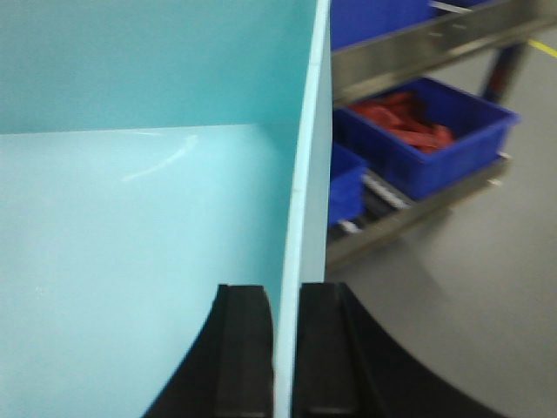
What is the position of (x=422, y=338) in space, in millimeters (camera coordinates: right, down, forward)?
(429, 427, 1288)

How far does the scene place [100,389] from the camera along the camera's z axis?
0.676 feet

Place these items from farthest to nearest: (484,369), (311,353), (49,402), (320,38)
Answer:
(484,369)
(49,402)
(320,38)
(311,353)

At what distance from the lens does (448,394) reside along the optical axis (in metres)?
0.069

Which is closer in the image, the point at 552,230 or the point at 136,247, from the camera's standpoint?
the point at 136,247

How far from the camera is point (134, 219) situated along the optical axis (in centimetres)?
23.9

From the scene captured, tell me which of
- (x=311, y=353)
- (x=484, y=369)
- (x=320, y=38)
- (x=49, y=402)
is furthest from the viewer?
(x=484, y=369)

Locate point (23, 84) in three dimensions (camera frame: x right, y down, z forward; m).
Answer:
(-0.139, -0.060, 0.238)

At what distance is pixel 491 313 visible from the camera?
1311mm

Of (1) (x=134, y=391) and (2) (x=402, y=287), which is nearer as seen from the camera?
(1) (x=134, y=391)

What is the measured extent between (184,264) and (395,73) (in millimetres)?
673

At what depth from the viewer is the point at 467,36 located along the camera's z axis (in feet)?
2.808

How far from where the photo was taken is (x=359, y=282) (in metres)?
1.470

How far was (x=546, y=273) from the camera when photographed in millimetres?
1447

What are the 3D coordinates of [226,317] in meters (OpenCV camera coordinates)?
(-0.012, 0.028, 0.099)

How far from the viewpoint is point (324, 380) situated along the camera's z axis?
8.3 centimetres

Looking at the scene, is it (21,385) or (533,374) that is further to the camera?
(533,374)

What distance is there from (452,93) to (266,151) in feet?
4.076

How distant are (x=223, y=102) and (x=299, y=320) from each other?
0.170 m

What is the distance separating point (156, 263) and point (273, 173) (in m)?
0.080

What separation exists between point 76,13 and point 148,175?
88 millimetres

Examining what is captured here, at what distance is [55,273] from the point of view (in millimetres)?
232
